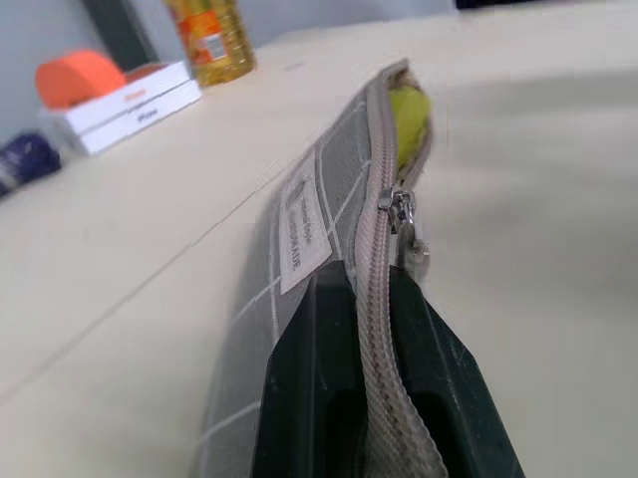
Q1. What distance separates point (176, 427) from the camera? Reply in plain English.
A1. 15.7 centimeters from the camera.

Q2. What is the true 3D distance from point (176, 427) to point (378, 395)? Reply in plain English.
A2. About 12.8 centimeters, straight-line.

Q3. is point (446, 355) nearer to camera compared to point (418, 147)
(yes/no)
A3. Yes.

